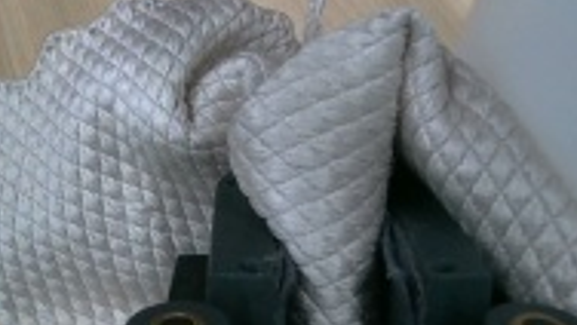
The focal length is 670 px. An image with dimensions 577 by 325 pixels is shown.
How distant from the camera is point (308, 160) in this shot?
82mm

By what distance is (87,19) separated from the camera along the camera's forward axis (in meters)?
0.174

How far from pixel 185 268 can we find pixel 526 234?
44 millimetres

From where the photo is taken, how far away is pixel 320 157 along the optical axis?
0.270 ft

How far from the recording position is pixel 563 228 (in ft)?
0.277

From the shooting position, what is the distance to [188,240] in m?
0.100

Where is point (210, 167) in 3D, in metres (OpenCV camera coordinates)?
(-0.011, 0.001, 0.096)

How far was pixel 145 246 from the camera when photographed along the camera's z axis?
0.099m

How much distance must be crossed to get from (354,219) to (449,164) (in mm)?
15

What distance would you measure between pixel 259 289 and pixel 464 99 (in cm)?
3.6

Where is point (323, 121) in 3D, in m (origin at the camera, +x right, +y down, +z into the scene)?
(0.004, -0.005, 0.082)

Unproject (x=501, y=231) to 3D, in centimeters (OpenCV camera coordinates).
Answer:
(2.7, 0.9, 8.5)

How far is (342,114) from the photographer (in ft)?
0.270

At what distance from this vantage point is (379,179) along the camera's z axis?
8.5 centimetres

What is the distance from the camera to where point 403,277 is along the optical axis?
7.9 centimetres

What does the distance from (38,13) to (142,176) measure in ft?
0.327
